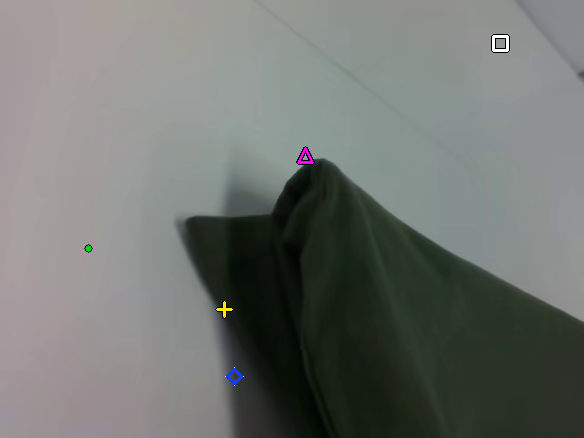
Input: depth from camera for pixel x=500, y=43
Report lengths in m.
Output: 0.732 m
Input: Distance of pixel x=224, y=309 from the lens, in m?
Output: 0.196 m
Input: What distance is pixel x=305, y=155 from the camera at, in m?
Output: 0.280 m
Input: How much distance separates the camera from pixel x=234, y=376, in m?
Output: 0.187 m
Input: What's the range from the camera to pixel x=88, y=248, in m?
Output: 0.170 m
